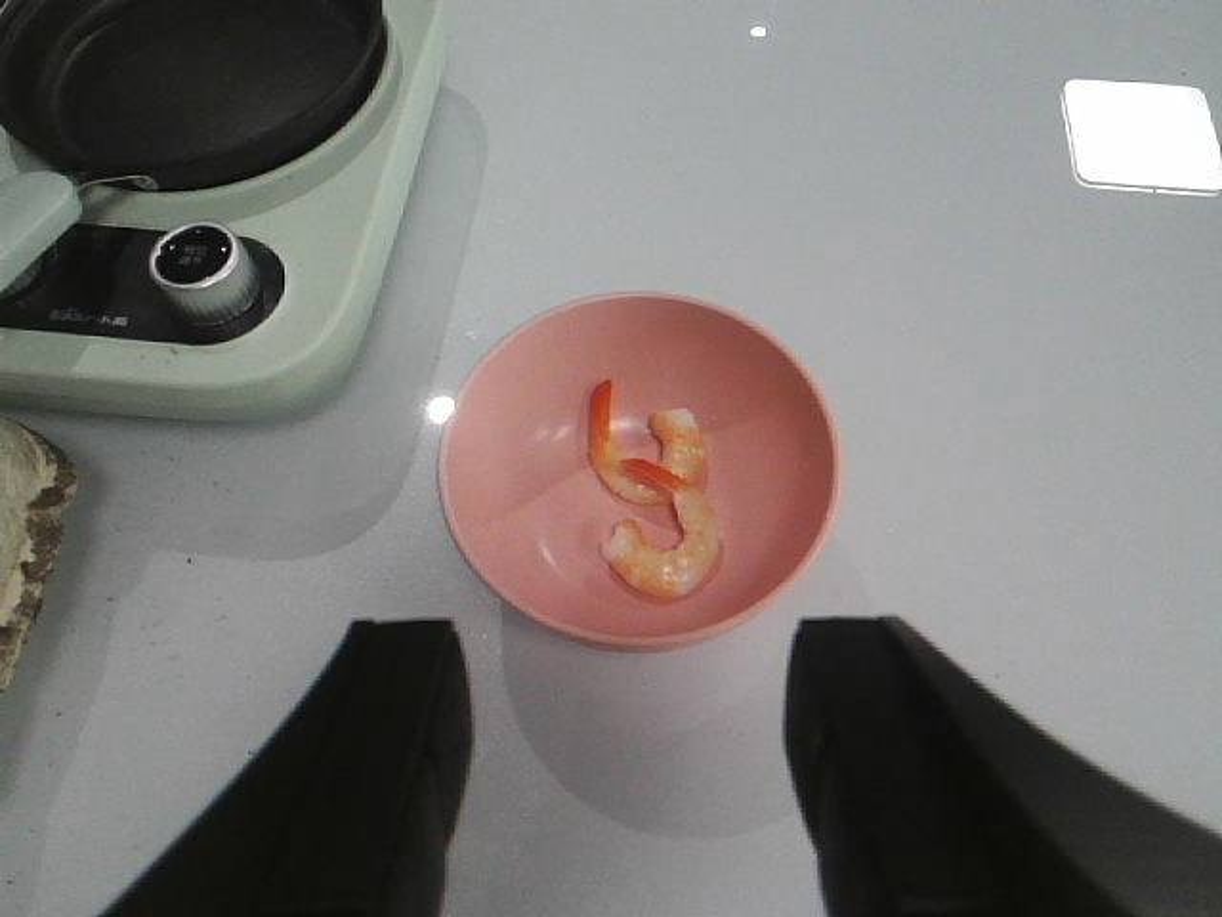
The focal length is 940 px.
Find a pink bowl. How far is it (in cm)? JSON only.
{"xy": [531, 514], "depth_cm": 35.5}
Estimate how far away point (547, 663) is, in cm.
34.2
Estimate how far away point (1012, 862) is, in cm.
7.5
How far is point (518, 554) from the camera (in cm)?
33.7
